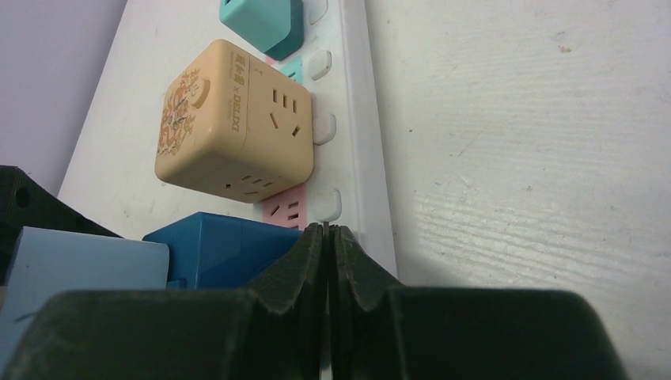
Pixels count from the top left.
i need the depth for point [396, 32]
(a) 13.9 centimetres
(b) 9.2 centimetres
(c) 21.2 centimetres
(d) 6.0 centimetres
(c) 21.2 centimetres

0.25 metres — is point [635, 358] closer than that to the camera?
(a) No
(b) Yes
(b) Yes

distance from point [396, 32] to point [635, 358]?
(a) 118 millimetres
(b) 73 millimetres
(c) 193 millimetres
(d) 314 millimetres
(c) 193 millimetres

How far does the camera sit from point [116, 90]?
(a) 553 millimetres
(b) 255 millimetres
(a) 553 millimetres

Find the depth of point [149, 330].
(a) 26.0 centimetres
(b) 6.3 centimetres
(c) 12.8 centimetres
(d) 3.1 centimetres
(d) 3.1 centimetres

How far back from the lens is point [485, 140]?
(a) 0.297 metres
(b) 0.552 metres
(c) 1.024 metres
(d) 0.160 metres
(d) 0.160 metres

